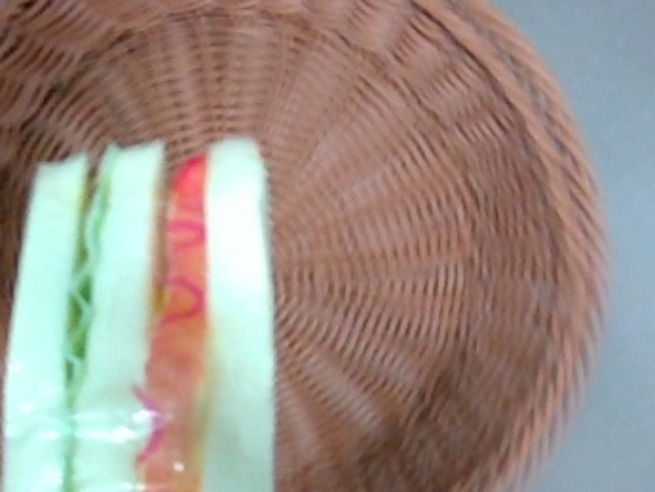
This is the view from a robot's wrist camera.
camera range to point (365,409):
13.8 inches
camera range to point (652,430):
14.6 inches
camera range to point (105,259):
4.9 inches
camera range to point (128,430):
4.5 inches
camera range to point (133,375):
4.6 inches
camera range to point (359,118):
12.4 inches
